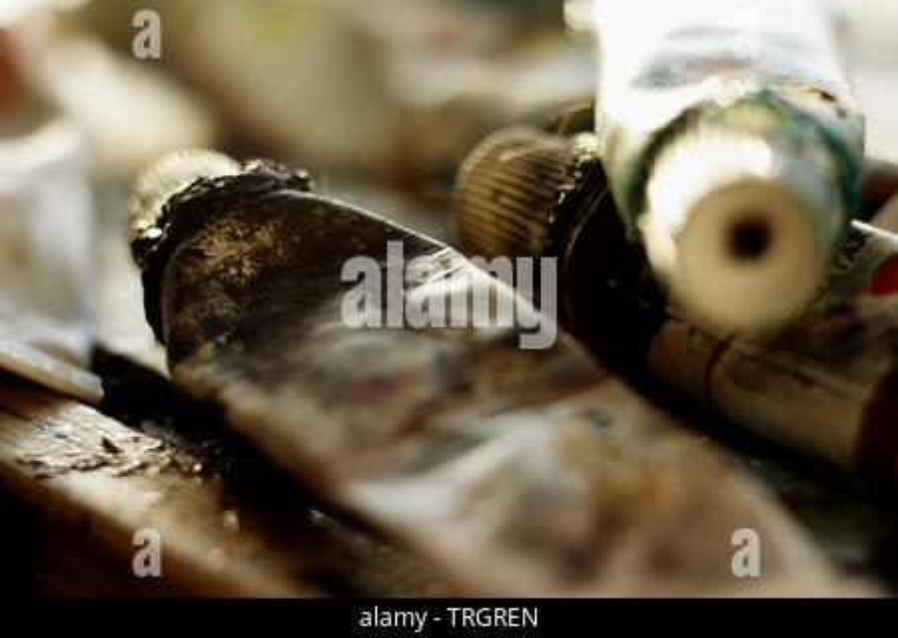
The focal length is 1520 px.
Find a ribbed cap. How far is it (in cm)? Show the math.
Position in the image: (519, 192)
Opposite edges: (465, 244), (585, 138)
Apparent size = √((585 - 465)² + (244 - 138)²) = 160 px
Physical size ≈ 1.9 cm
Distance = focal length × physical size / apparent size = 1520 × 1.9 / 160 = 18.1 cm
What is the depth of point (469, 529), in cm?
11.8
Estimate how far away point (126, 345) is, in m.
0.179
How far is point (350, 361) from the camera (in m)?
0.131
